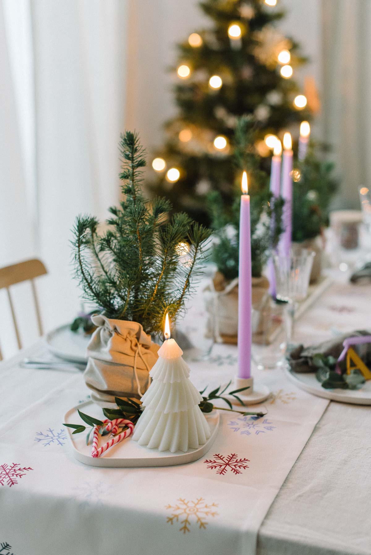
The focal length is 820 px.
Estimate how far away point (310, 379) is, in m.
1.136
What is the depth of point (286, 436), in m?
0.997
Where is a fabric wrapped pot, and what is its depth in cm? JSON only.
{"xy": [119, 360], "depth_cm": 101.8}
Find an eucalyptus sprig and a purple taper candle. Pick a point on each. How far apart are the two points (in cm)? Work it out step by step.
Eucalyptus sprig: pixel (135, 409), depth ≈ 101.8 cm
Purple taper candle: pixel (244, 285), depth ≈ 103.6 cm
Offset across the image ≈ 20.7 cm
Depth offset = 103.6 − 101.8 = 1.8 cm
Total distance = √(offset across the image² + depth offset²) = √(20.7² + 1.8²) = 20.8 cm
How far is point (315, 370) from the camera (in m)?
1.161
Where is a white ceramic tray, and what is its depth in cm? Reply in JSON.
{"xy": [129, 446], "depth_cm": 96.3}
